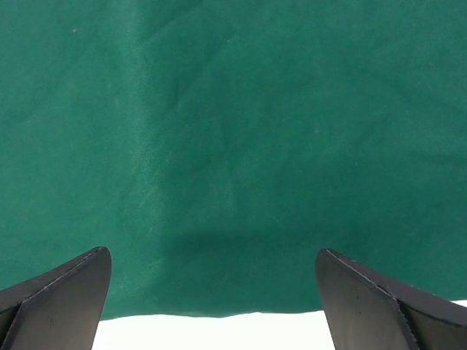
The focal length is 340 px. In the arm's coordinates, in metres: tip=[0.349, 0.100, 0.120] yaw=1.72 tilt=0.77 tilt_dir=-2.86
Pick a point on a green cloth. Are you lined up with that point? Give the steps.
Green cloth: at (216, 141)
Where the gripper would land if lowered vertically: (223, 224)
Offset right in the picture ≈ -0.004 m
Offset up in the picture ≈ 0.053 m
Picture right, in the arm's axes = (cos(yaw), sin(yaw)) = (cos(1.72), sin(1.72)) = (-0.149, 0.989)
Picture up, in the arm's axes = (-sin(yaw), cos(yaw)) = (-0.989, -0.149)
Move = offset right · picture right + offset up · picture up = -0.004 · (-0.149, 0.989) + 0.053 · (-0.989, -0.149) = (-0.052, -0.012) m
Goal = tip + move = (0.349, 0.100) + (-0.052, -0.012) = (0.297, 0.088) m
Length of the move = √((-0.052)² + (-0.012)²) = 0.053 m
Lined up (within 0.02 m)? 0.053 ≥ 0.02, so no
